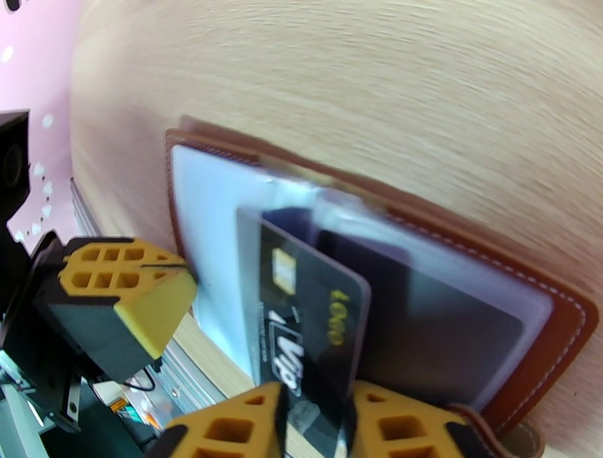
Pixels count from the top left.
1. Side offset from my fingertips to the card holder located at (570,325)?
5.5 cm to the right
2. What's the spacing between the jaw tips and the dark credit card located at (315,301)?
3.5 cm
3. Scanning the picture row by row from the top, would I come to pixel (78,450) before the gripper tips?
no
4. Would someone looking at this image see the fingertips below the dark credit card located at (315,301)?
yes
